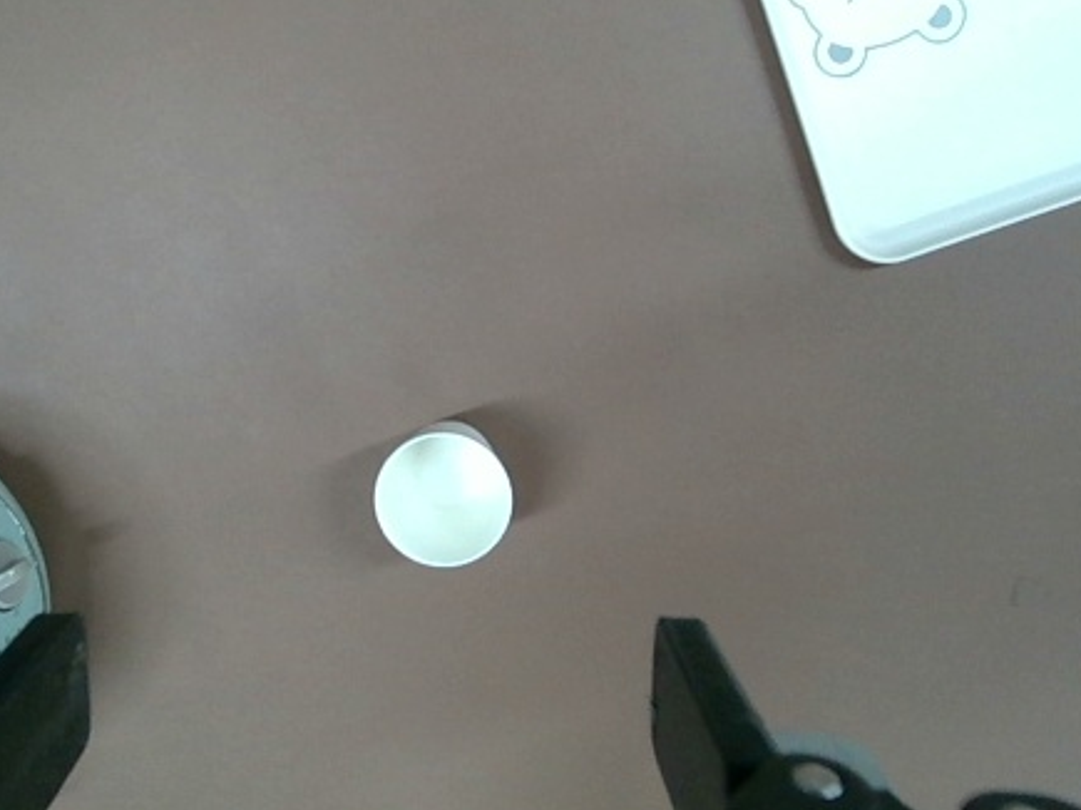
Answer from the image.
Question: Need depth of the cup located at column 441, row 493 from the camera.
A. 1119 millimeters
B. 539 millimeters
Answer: B. 539 millimeters

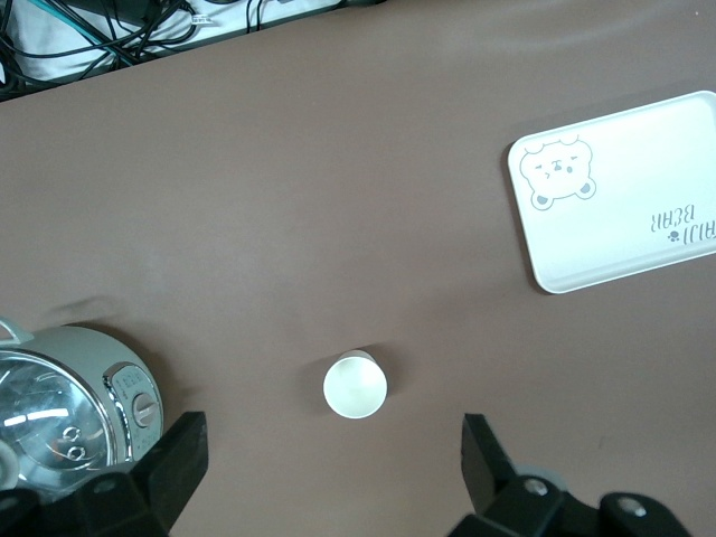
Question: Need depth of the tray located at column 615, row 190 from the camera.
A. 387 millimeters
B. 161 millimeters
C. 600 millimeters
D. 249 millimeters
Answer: C. 600 millimeters

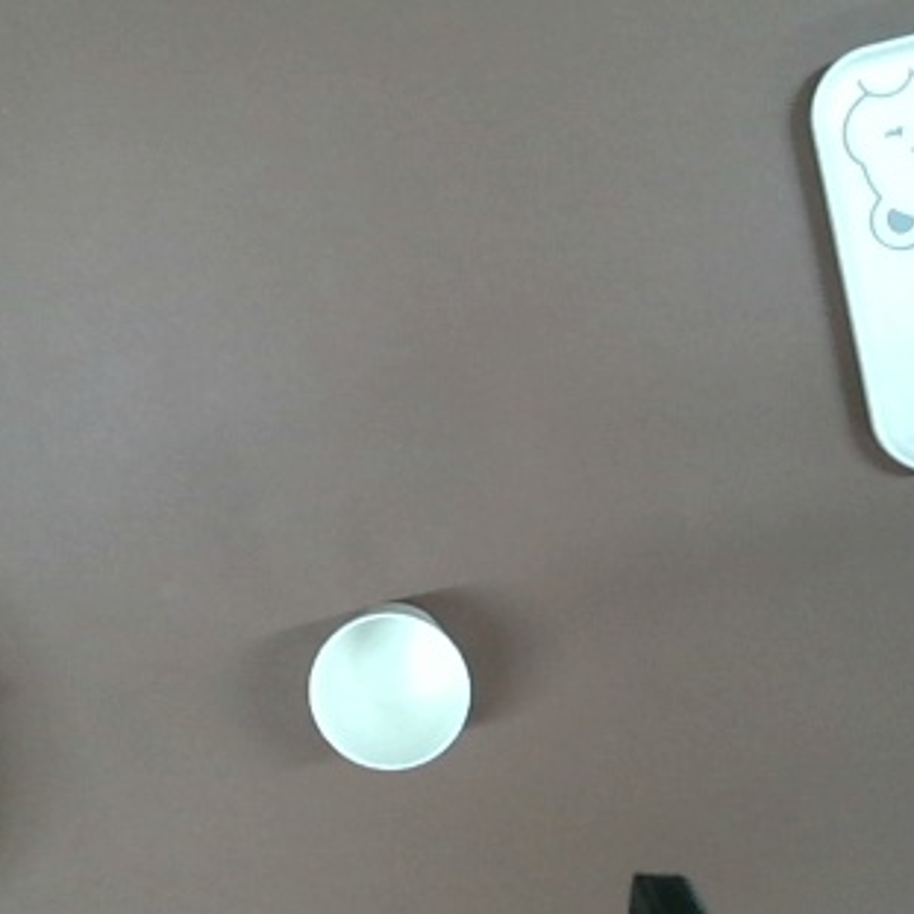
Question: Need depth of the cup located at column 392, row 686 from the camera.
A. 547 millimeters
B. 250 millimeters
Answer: A. 547 millimeters

